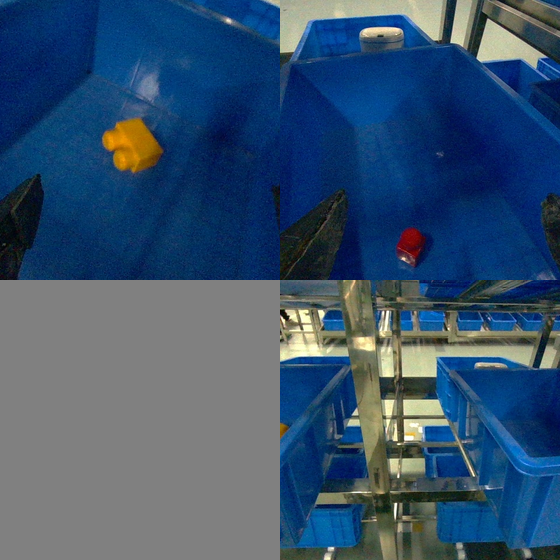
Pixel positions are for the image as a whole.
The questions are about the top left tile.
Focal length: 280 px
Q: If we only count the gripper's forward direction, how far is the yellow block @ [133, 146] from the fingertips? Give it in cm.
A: Approximately 21.2 cm.
